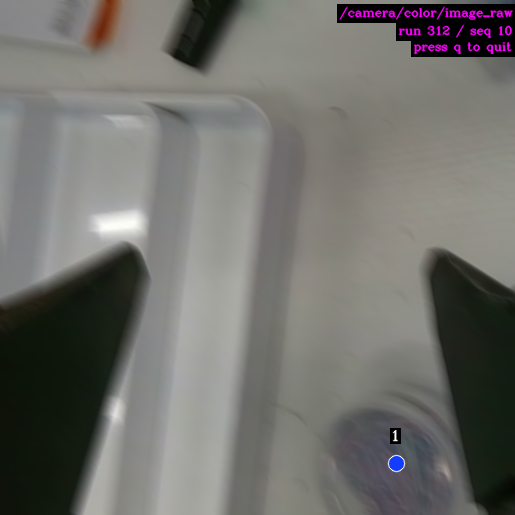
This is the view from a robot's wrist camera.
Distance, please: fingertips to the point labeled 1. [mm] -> 121mm away.
